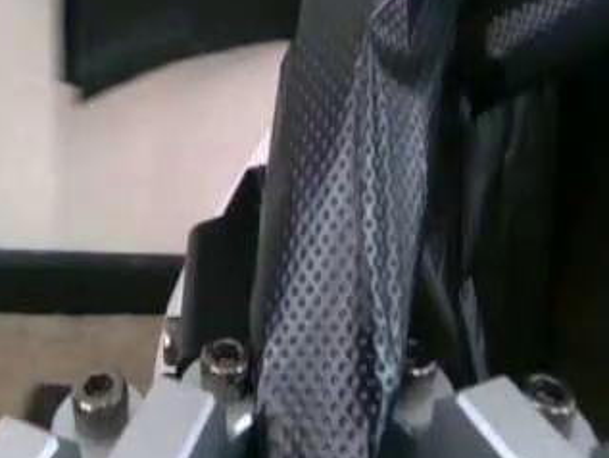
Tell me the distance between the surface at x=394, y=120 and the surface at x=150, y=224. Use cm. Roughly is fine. 41
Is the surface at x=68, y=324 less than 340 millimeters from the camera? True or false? False.
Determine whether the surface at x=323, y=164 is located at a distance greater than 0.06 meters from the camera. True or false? True.
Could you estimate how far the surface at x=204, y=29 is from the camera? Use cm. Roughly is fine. 36
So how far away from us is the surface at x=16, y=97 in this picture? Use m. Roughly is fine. 0.38
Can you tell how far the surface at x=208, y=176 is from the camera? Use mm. 468
